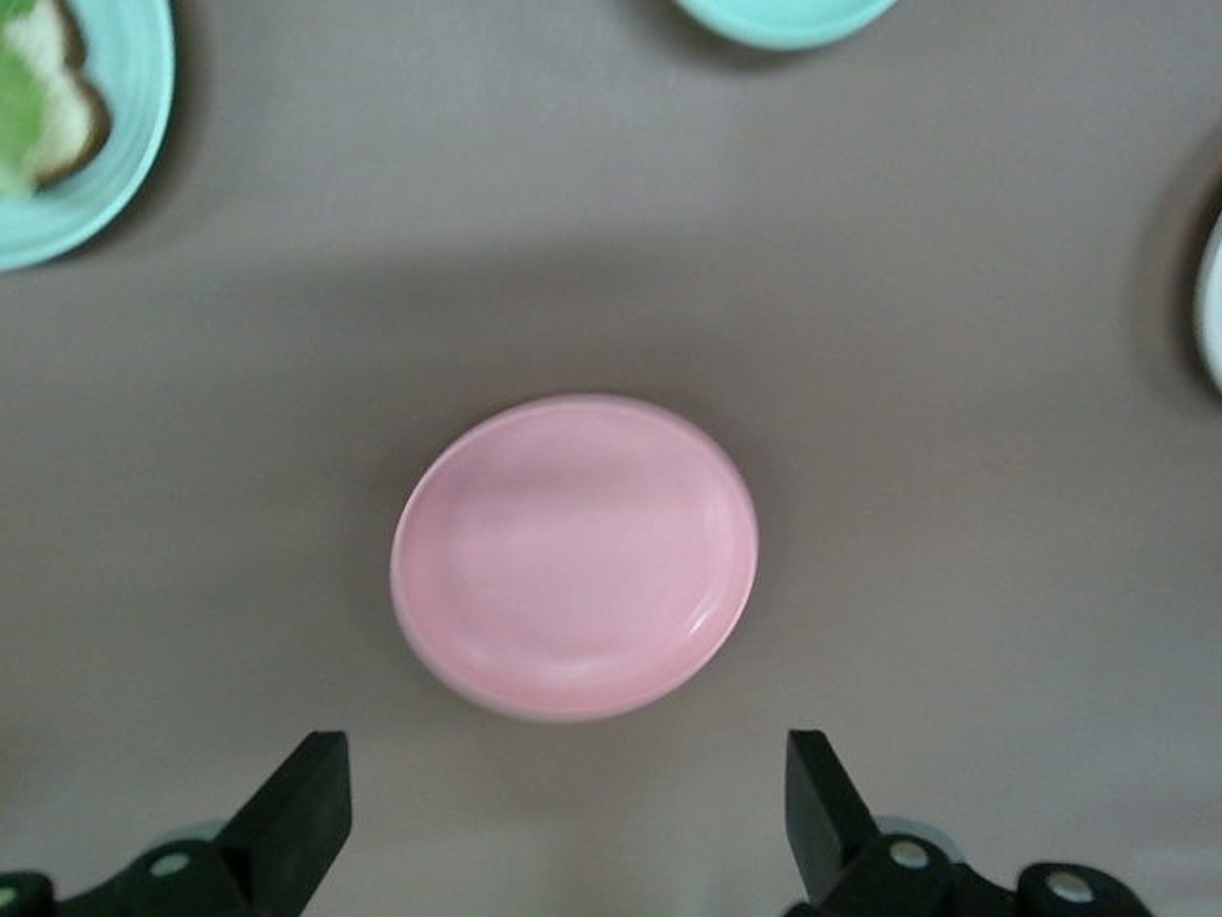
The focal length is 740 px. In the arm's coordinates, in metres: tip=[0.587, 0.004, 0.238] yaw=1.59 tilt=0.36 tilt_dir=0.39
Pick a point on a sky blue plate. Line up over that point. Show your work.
Sky blue plate: at (128, 33)
Spot straight below the gripper: (533, 404)
Offset right in the picture ≈ -0.150 m
Offset up in the picture ≈ 0.166 m
Picture right, in the arm's axes = (cos(yaw), sin(yaw)) = (cos(1.59), sin(1.59)) = (-0.019, 1.000)
Picture up, in the arm's axes = (-sin(yaw), cos(yaw)) = (-1.000, -0.019)
Move = offset right × picture right + offset up × picture up = -0.150 × (-0.019, 1.000) + 0.166 × (-1.000, -0.019) = (-0.163, -0.153) m
Target = tip + move = (0.587, 0.004) + (-0.163, -0.153) = (0.424, -0.149) m
Length of the move = √((-0.163)² + (-0.153)²) = 0.224 m
Lined up already (within 0.02 m)? 0.224 ≥ 0.02, so no
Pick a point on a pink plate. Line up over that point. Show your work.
Pink plate: at (575, 549)
Spot straight below the gripper: (533, 404)
Offset right in the picture ≈ 0.018 m
Offset up in the picture ≈ -0.090 m
Picture right, in the arm's axes = (cos(yaw), sin(yaw)) = (cos(1.59), sin(1.59)) = (-0.019, 1.000)
Picture up, in the arm's axes = (-sin(yaw), cos(yaw)) = (-1.000, -0.019)
Move = offset right × picture right + offset up × picture up = 0.018 × (-0.019, 1.000) + (-0.090) × (-1.000, -0.019) = (0.090, 0.020) m
Target = tip + move = (0.587, 0.004) + (0.090, 0.020) = (0.677, 0.024) m
Length of the move = √(0.090² + 0.020²) = 0.092 m
Lined up already (within 0.02 m)? 0.092 ≥ 0.02, so no
